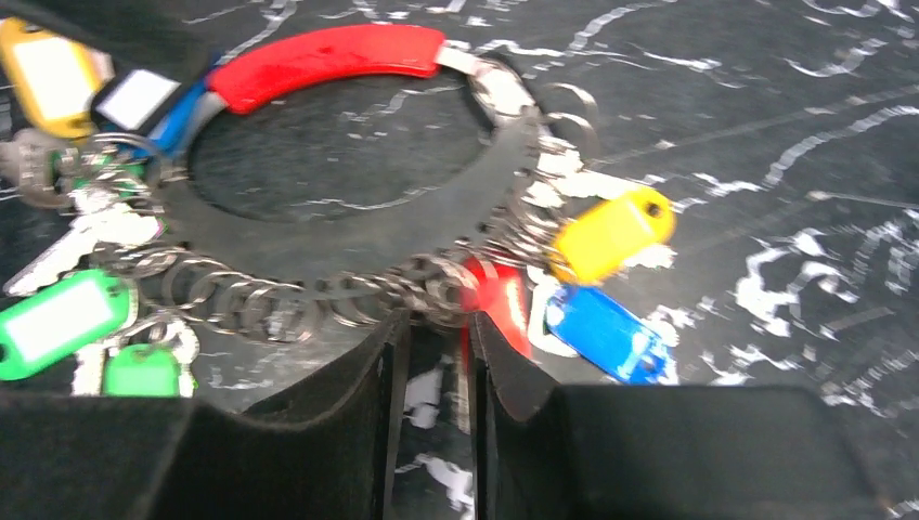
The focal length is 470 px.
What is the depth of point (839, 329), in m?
0.174
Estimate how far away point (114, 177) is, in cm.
15.5
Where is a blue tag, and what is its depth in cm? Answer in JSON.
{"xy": [589, 320], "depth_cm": 16.0}
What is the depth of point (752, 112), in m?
0.178
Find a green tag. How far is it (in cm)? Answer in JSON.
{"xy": [142, 371], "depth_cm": 15.0}
